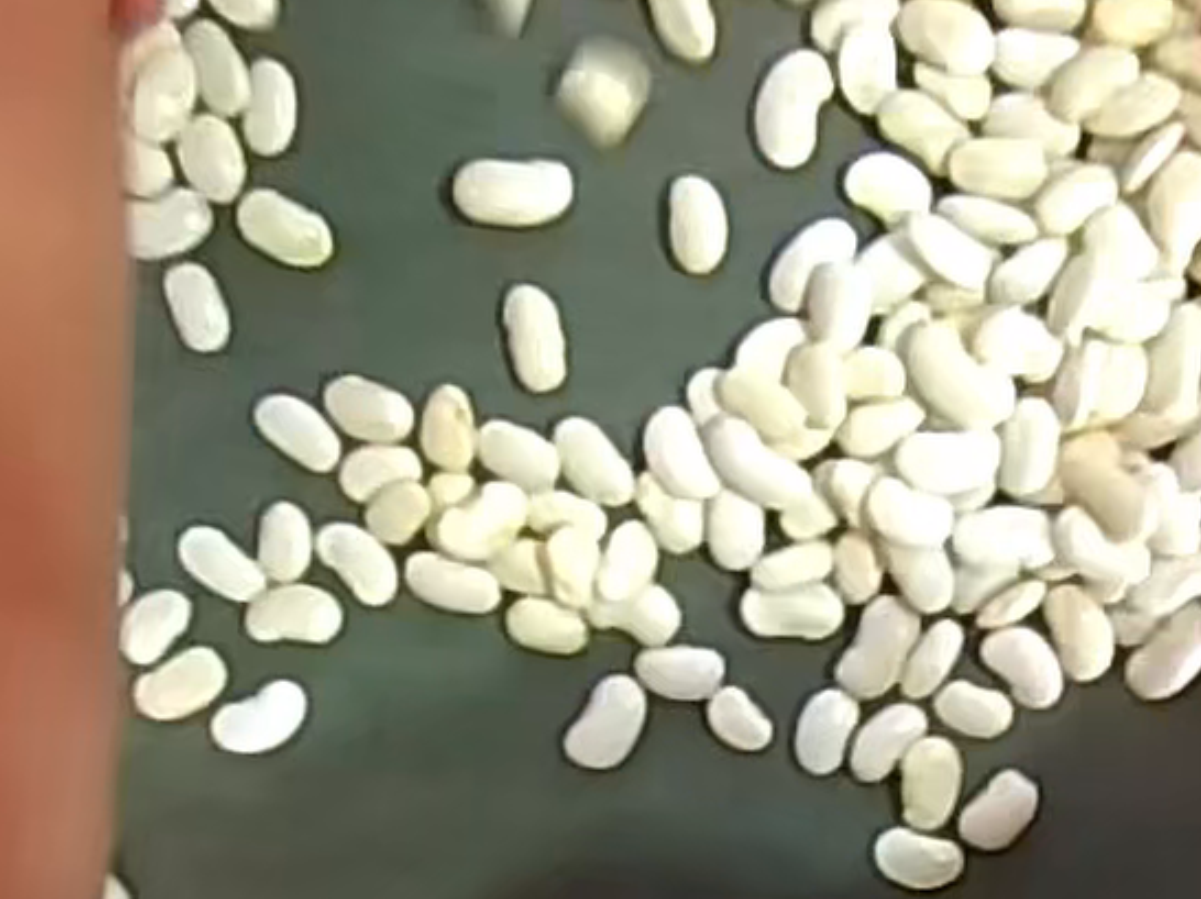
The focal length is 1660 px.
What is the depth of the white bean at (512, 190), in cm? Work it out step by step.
Opposite edges: (450, 193), (574, 195)
True size ≈ 2.7 cm
Size in the image = sqrt((574 - 450)^2 + (195 - 193)^2) = 124 px
Depth = focal length * true size / size in the image = 1660 * 2.7 / 124 = 36.1 cm
